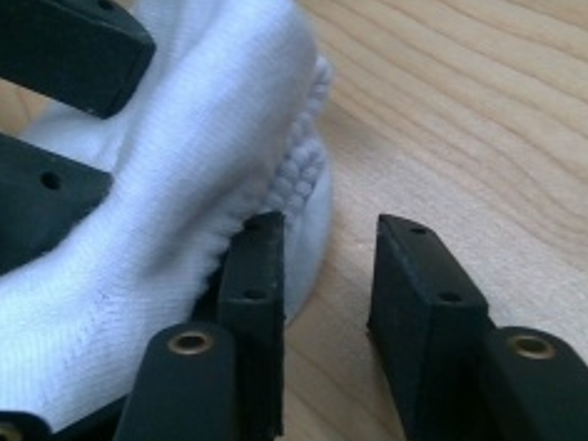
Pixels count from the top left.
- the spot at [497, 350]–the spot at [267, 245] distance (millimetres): 36
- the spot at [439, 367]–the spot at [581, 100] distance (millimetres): 86
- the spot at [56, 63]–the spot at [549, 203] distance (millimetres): 105
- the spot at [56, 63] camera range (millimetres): 106
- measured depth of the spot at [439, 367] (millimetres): 74
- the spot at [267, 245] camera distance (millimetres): 84
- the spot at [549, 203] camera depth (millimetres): 117
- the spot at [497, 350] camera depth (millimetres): 68
